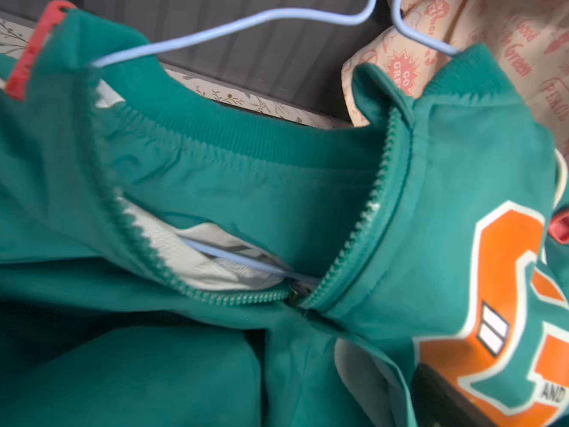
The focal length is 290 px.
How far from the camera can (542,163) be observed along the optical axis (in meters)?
0.13

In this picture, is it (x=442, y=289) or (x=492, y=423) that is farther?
(x=442, y=289)

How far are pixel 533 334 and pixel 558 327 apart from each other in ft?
0.05

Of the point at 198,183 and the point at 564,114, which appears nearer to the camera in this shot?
the point at 198,183

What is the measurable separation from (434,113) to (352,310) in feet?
0.24

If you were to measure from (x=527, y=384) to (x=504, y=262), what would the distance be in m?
0.04

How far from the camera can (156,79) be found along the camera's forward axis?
0.411ft

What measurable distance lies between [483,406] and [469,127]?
0.10 m

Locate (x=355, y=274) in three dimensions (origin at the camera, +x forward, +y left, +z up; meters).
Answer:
(0.095, -0.022, -0.018)

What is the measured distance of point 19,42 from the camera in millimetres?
335

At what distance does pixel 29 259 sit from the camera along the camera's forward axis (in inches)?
3.99

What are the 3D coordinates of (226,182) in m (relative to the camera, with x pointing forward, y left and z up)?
(0.124, 0.025, 0.013)

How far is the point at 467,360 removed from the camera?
4.12 inches

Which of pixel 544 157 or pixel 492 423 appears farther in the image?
pixel 544 157

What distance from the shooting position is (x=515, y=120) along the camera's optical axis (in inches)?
4.75

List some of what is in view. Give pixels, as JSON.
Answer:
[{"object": "light-blue wire hanger", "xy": [210, 34]}]

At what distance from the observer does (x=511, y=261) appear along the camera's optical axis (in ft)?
0.36

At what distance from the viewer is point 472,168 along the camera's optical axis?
10.5 centimetres
